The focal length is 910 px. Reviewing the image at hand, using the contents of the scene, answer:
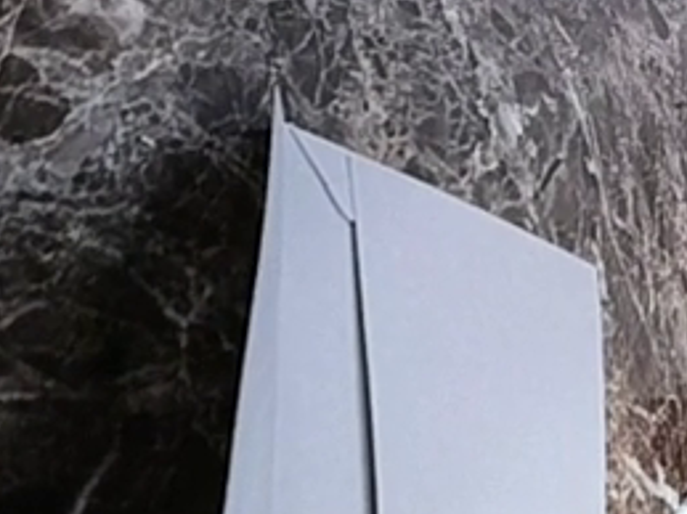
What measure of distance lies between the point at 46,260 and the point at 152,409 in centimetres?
2.7

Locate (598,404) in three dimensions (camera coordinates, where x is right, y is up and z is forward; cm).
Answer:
(6.5, -3.6, 22.4)

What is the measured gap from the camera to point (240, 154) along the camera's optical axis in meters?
0.16

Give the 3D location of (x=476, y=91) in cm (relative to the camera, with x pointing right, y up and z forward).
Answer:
(3.2, 4.0, 21.5)

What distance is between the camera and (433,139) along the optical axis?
0.20 metres

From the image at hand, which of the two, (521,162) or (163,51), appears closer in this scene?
(163,51)

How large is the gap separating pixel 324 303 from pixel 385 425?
0.03 meters

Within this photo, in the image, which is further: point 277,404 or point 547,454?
point 547,454

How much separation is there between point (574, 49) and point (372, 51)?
0.312 ft

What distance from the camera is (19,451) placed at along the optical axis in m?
0.12

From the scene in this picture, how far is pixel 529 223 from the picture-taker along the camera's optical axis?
8.62 inches

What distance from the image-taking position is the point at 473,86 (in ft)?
0.70

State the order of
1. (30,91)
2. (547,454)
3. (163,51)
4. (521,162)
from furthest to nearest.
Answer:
(521,162), (547,454), (163,51), (30,91)

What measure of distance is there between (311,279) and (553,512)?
0.283 feet

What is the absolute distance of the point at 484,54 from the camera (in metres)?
0.22

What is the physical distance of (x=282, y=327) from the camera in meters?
0.15

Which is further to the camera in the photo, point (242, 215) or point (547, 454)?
point (547, 454)

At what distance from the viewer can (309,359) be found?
6.17 inches

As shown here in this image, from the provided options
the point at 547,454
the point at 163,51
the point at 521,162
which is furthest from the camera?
the point at 521,162

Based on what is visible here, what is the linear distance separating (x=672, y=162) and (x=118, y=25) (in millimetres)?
211

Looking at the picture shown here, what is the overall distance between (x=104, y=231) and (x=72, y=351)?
0.063 ft

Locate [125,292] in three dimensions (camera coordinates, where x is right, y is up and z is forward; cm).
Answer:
(-3.3, -0.5, 13.4)

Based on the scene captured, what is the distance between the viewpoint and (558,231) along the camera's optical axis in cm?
22.9
